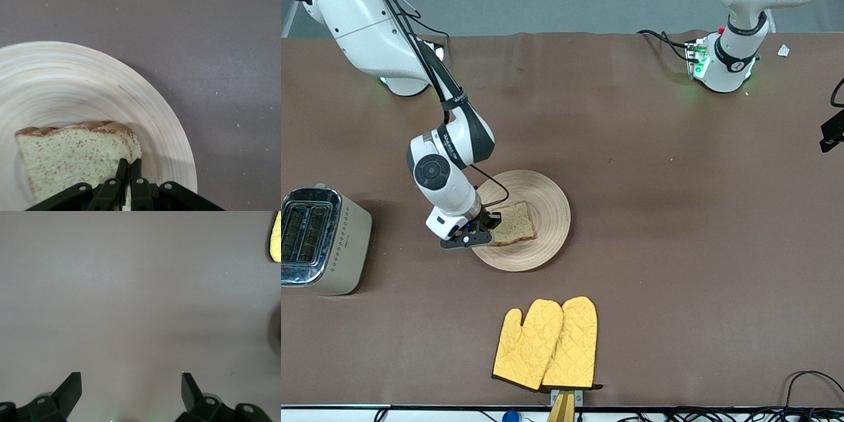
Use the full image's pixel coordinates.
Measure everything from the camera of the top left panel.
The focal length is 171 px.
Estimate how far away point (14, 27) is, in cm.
19.5
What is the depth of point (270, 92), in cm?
18.5
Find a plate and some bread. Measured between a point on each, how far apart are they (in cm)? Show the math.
Plate: at (87, 83), depth ~ 16.7 cm
Bread: at (70, 157), depth ~ 16.5 cm
Difference in the image plane ~ 7.4 cm
Depth difference = 16.7 - 16.5 = 0.2 cm
Total distance = sqrt(difference in the image plane**2 + depth difference**2) = sqrt(7.4**2 + 0.2**2) = 7.4 cm
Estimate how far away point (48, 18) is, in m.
0.19
